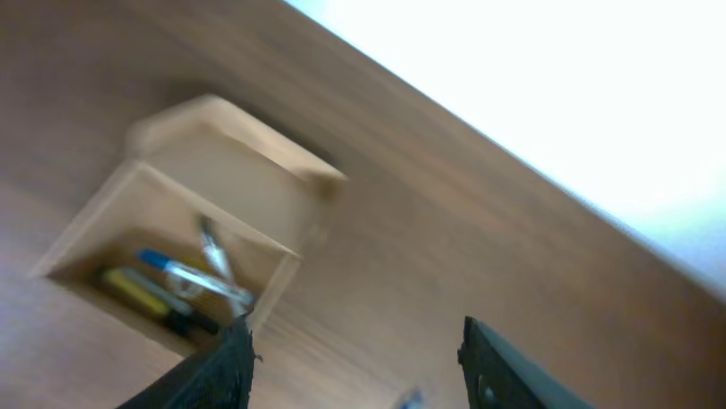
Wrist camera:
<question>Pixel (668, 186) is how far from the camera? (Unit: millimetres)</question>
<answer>514 millimetres.</answer>
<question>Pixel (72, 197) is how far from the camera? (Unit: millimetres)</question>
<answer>437 millimetres.</answer>
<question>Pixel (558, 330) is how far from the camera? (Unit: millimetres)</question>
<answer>553 millimetres.</answer>
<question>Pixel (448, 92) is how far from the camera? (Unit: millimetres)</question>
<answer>572 millimetres.</answer>
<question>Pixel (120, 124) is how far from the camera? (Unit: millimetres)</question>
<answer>472 millimetres.</answer>
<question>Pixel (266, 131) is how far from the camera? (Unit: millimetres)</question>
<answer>467 millimetres.</answer>
